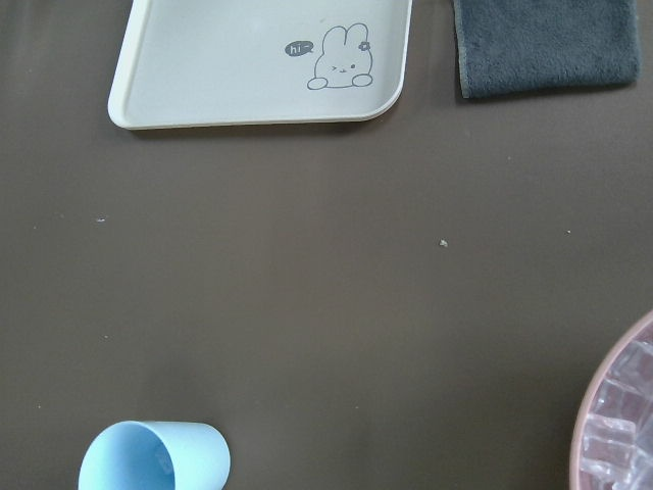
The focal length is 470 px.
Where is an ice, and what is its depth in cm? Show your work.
Location: (617, 400)
Edge pixels: (616, 418), (627, 385)
Size in the image = √((627 - 616)² + (418 - 385)²) = 35 px
Real size ≈ 1.7 cm
Distance = focal length · real size / size in the image = 470 · 1.7 / 35 = 22.8 cm
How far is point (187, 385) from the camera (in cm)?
39.3
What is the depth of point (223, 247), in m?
0.413
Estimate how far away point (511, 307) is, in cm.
32.4
